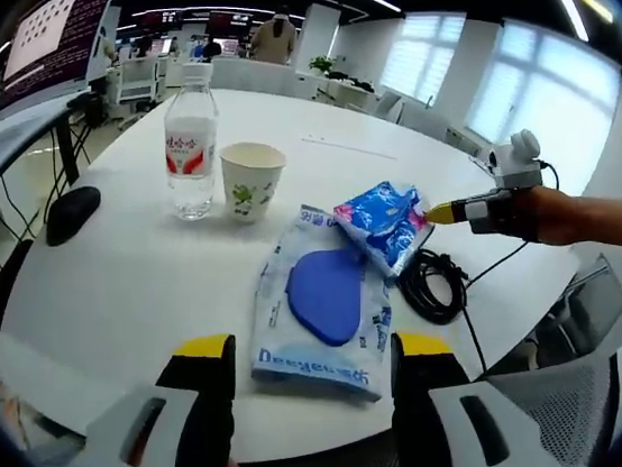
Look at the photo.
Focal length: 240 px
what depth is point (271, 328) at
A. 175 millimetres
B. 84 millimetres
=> A. 175 millimetres
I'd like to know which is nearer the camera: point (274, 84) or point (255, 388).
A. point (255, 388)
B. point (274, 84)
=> A. point (255, 388)
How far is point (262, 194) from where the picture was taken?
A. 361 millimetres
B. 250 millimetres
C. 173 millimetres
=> B. 250 millimetres
